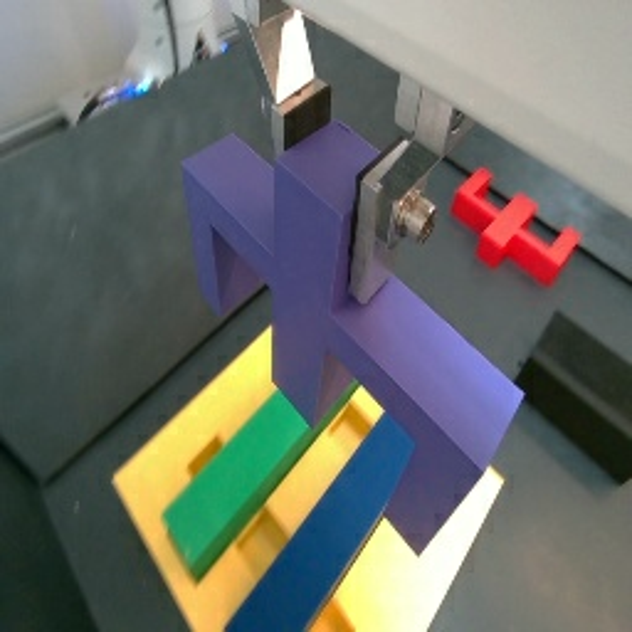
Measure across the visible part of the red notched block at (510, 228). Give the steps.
Physical size ≈ 10.5 cm
Edges: (487, 263), (529, 200)
Apparent size = sqrt((529 - 487)^2 + (263 - 200)^2) = 76 px
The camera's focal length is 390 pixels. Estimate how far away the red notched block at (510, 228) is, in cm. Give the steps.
Distance from the camera = focal length * physical size / apparent size = 390 * 10.5 / 76 = 53.9 cm
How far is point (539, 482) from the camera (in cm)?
37.9
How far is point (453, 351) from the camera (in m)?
0.14
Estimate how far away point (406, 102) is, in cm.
10.3
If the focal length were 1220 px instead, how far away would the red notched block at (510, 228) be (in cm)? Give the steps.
Distance from the camera = focal length * physical size / apparent size = 1220 * 10.5 / 76 = 168.6 cm
